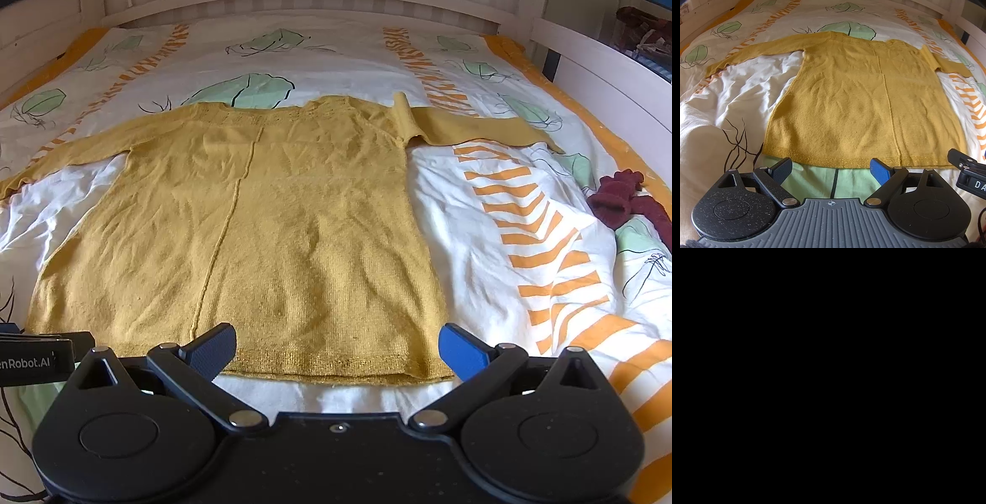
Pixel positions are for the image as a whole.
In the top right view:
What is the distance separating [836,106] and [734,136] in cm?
18.3

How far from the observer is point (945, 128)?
225 mm

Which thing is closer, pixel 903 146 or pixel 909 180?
pixel 909 180

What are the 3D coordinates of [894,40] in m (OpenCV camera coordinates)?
(0.237, -0.329, 0.421)

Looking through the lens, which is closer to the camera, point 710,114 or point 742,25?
point 710,114

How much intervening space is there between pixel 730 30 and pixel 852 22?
627 mm

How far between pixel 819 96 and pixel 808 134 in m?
0.085

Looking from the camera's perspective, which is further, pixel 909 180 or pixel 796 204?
pixel 909 180

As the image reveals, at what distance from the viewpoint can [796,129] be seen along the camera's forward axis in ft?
0.738

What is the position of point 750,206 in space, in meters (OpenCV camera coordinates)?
(-0.039, 0.037, 0.052)

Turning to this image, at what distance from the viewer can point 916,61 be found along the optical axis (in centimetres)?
35.6

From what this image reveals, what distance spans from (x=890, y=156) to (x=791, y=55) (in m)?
0.363

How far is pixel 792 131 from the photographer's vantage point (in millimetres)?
220

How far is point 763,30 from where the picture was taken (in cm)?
49.7

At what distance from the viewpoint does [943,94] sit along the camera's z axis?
0.282 meters

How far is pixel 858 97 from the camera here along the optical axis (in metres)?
0.270

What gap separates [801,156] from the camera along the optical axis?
0.201m
